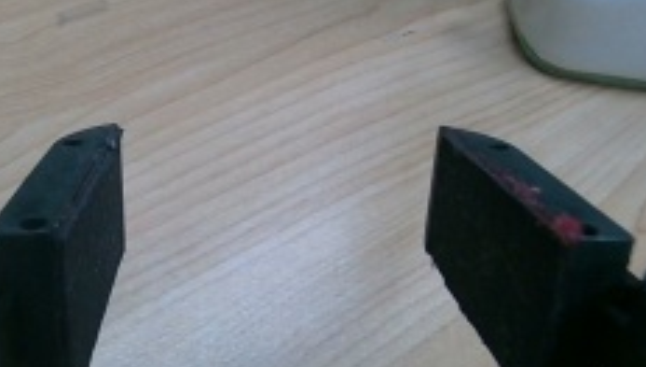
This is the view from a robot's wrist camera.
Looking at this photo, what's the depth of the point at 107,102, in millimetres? 193
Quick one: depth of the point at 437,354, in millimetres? 154
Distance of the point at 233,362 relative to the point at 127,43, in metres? 0.131
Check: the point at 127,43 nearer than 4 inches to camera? nope
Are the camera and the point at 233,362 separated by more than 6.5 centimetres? yep
